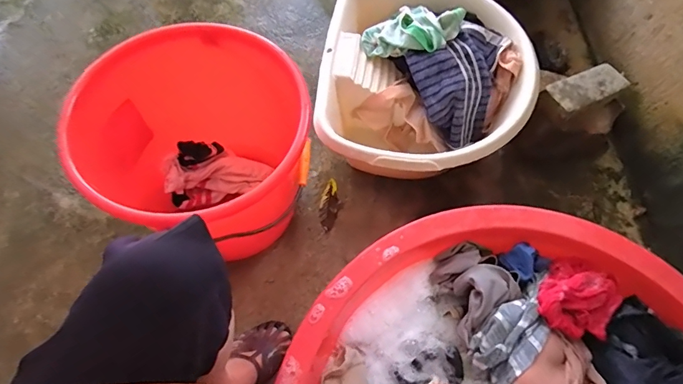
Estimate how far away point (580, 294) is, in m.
0.62
